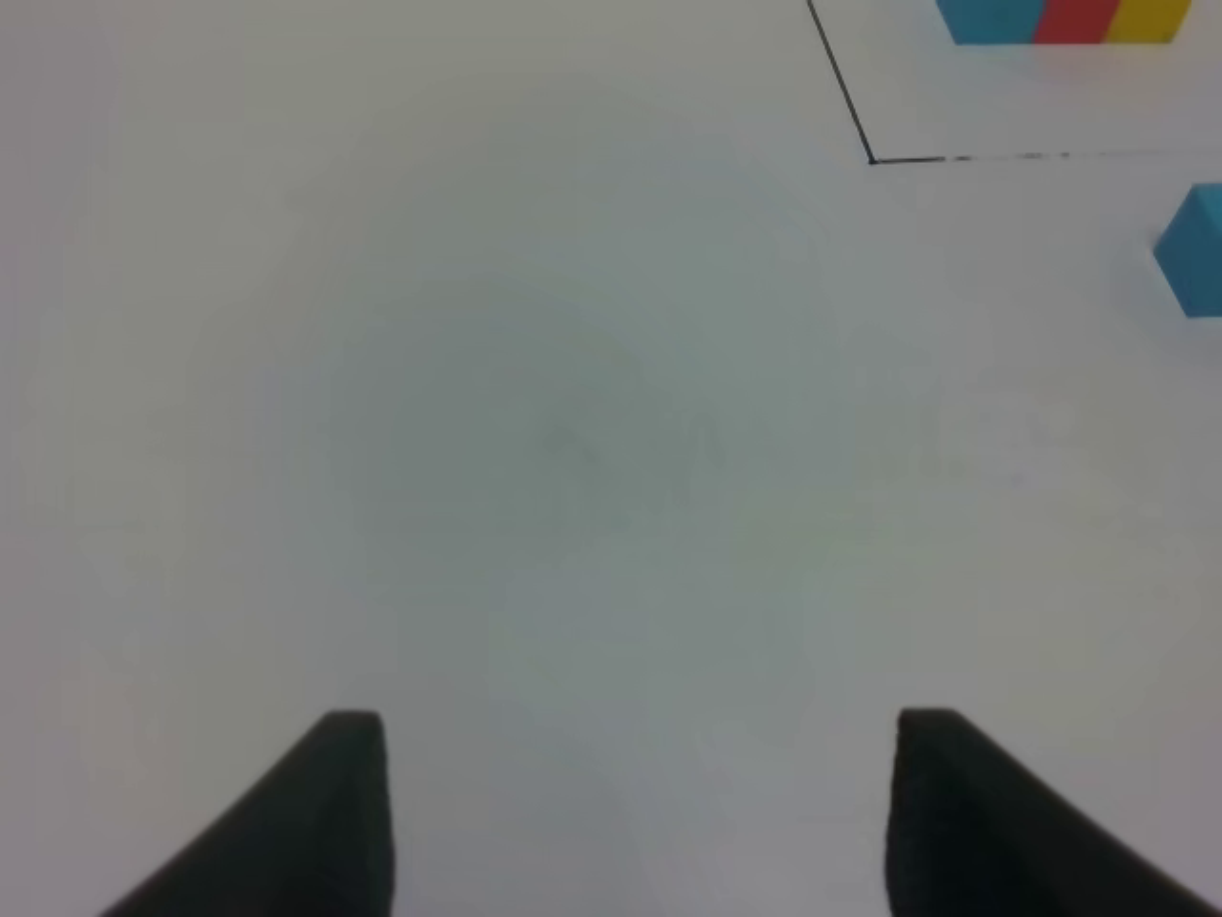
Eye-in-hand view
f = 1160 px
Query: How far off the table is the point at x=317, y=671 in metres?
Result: 0.000 m
